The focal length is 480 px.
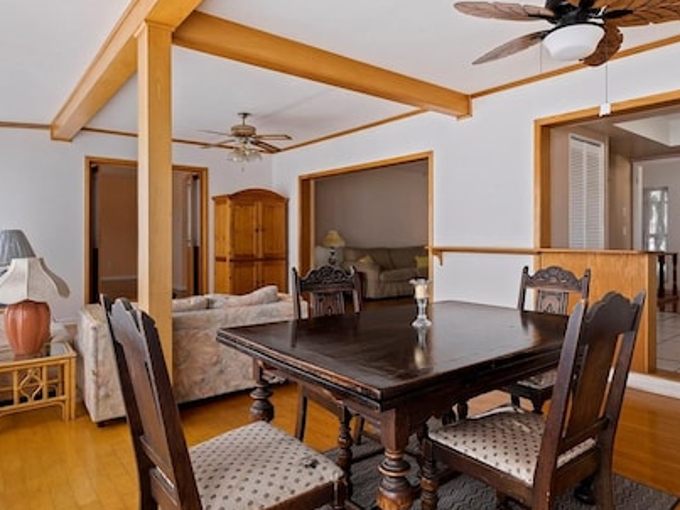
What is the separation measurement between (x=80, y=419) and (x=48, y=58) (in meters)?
2.56

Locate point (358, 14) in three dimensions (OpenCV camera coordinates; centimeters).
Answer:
(12, -144, 278)

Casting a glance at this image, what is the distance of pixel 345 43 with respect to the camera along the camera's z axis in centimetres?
322

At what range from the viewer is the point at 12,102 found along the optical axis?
477 cm

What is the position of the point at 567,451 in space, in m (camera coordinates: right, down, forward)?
(0.67, 0.57, 1.39)

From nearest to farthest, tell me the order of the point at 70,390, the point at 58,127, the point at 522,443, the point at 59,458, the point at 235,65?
the point at 522,443 → the point at 59,458 → the point at 70,390 → the point at 235,65 → the point at 58,127

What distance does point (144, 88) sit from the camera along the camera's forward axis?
106 inches

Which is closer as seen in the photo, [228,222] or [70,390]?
[70,390]

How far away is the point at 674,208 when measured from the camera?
23.2 feet

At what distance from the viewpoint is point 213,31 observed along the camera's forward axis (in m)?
2.86

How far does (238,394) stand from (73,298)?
3.55m

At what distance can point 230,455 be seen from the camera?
1.50m

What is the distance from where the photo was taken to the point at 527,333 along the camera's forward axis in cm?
184

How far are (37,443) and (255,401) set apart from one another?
1.64m

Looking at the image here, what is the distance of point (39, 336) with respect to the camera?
3074mm

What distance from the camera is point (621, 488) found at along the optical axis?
6.99 ft

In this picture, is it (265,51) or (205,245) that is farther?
(205,245)

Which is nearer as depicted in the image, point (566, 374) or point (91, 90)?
point (566, 374)

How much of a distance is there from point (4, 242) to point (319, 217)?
4.80m

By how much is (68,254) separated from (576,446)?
6025 millimetres

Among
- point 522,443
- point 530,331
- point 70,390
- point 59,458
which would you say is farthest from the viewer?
point 70,390

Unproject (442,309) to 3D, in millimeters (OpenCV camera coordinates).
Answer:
(532, 276, 2444)

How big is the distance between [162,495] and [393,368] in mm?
717
